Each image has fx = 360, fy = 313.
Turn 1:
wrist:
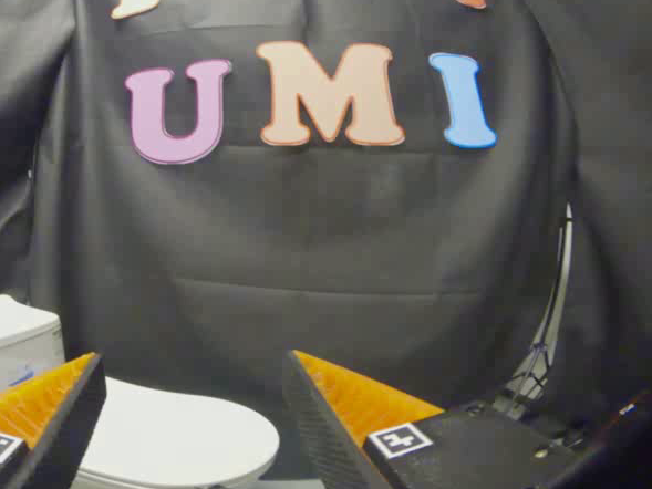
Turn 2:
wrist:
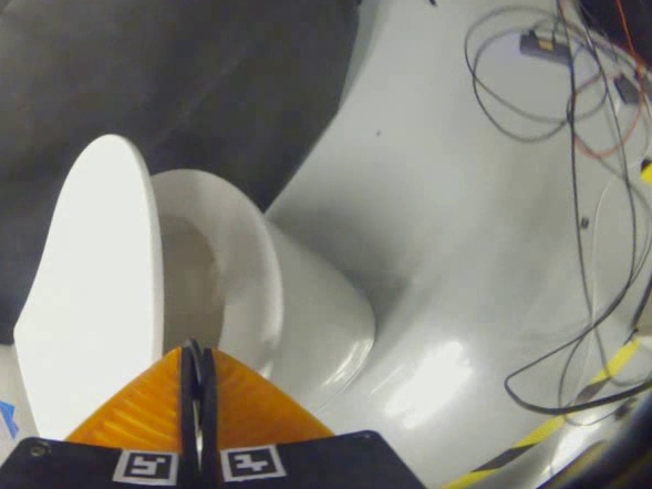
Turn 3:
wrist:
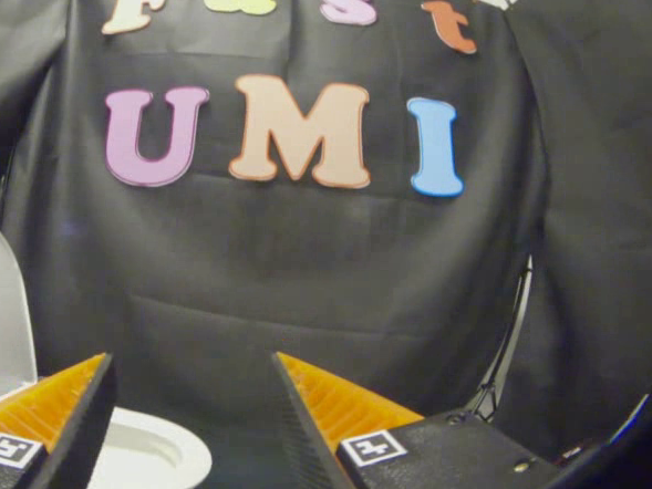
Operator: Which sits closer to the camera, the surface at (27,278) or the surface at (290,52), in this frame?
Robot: The surface at (27,278)
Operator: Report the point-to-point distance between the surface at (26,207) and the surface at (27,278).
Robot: 0.223 metres
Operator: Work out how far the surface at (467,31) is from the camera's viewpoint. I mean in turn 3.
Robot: 0.977 metres
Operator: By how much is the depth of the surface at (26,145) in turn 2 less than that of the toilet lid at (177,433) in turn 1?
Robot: 0.125 metres
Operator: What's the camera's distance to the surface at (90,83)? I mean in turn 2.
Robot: 0.351 metres
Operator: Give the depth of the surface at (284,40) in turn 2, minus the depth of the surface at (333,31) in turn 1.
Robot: -0.324 metres
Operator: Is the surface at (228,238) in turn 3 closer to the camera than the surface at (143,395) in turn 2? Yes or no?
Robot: No
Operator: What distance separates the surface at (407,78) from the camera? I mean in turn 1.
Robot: 0.818 metres
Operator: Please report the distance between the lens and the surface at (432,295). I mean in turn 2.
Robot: 0.450 metres
